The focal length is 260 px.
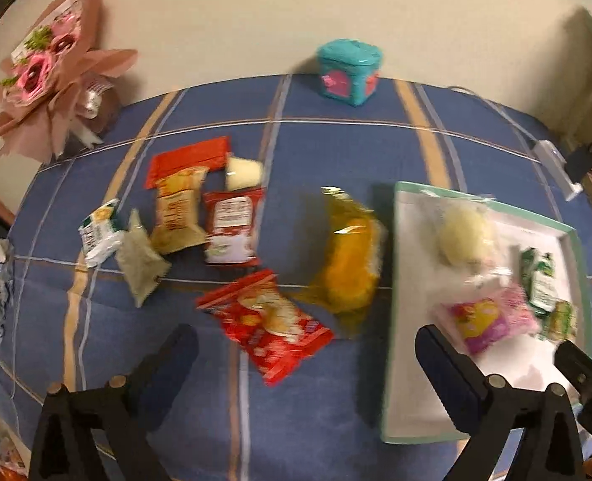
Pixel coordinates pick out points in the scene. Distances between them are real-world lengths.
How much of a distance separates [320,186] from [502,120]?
0.406 m

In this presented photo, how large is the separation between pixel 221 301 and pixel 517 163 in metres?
0.446

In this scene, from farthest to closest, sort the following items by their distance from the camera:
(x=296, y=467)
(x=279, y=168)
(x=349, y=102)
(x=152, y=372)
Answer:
1. (x=349, y=102)
2. (x=279, y=168)
3. (x=296, y=467)
4. (x=152, y=372)

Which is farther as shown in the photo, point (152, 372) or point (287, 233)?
point (287, 233)

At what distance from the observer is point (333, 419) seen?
0.548ft

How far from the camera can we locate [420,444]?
146 millimetres

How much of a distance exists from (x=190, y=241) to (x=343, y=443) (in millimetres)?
219

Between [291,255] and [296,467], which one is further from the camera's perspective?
[291,255]

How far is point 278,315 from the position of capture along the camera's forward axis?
16.8 centimetres

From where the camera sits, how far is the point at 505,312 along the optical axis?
0.154 meters

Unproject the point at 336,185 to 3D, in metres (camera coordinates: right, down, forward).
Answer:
(0.043, -0.058, 0.266)

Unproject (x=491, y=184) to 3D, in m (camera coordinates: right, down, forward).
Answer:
(0.251, -0.077, 0.259)

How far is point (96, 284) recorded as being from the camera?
23.3cm

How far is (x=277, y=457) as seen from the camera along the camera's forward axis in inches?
6.01

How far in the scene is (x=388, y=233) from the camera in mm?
238

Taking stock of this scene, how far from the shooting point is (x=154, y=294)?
0.738ft

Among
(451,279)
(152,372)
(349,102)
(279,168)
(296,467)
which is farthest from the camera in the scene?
(349,102)

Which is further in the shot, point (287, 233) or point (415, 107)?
point (415, 107)

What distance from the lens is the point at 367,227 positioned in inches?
7.75

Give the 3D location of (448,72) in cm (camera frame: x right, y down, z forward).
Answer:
(27.9, -31.9, 34.4)

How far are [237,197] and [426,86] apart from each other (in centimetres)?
40.5

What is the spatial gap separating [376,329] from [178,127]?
0.380 metres

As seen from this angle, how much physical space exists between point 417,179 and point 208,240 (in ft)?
0.762
